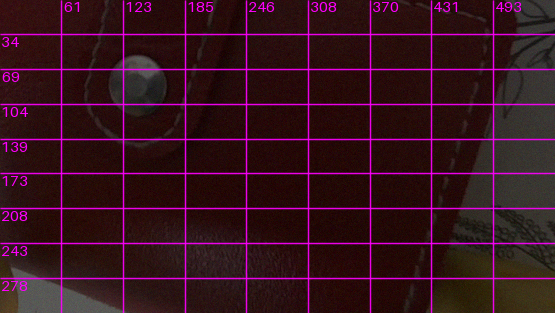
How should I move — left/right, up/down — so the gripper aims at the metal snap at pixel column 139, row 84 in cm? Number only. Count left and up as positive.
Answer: (1.4, 4.1)
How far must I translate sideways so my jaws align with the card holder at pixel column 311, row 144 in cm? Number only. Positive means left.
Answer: -1.3
